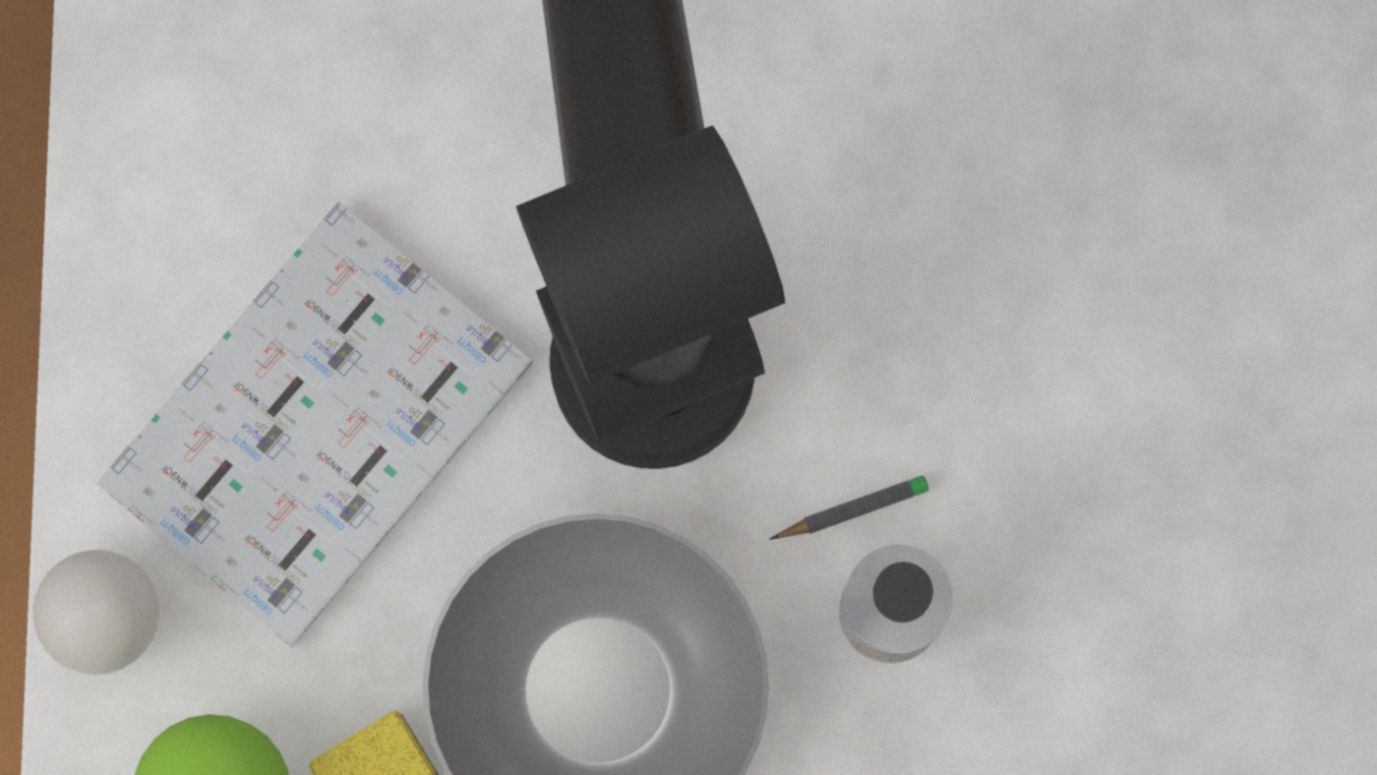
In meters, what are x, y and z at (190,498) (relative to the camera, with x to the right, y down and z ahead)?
(-0.270, 0.060, 1.801)

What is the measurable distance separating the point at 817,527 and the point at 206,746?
348 millimetres

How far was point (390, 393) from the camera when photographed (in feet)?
5.94

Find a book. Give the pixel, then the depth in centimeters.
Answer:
[315,424], 180.7 centimeters

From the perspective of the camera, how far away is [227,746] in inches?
67.85

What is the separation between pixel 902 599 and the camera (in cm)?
167.9

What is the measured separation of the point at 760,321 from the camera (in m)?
1.83

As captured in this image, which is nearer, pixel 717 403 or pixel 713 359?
pixel 713 359

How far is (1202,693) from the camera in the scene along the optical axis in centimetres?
179.5

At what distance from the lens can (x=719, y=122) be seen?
184.5 centimetres

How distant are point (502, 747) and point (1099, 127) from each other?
475 mm

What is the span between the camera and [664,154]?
4.694 feet

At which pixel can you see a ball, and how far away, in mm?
(95,612), 1738 mm

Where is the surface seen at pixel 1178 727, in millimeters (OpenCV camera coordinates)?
(265, 183, 1792)

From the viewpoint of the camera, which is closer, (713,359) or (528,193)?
(713,359)

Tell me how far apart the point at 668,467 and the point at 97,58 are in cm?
39.3

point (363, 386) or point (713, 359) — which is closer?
point (713, 359)

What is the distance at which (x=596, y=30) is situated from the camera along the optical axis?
1509 millimetres

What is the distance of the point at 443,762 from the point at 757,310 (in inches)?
16.41
